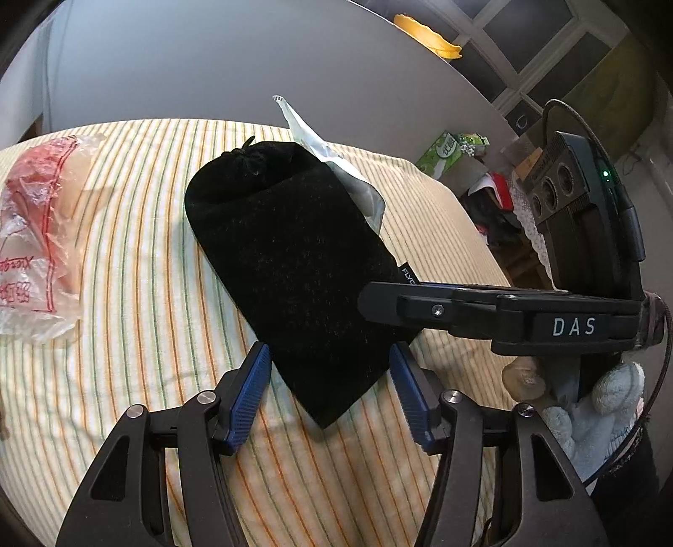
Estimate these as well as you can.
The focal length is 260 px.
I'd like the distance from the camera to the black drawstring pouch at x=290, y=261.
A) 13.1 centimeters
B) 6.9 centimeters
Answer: A
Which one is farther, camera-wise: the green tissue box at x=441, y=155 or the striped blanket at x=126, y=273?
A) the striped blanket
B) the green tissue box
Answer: B
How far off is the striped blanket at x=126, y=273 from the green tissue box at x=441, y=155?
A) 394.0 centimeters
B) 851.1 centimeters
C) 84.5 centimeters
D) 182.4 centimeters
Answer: C
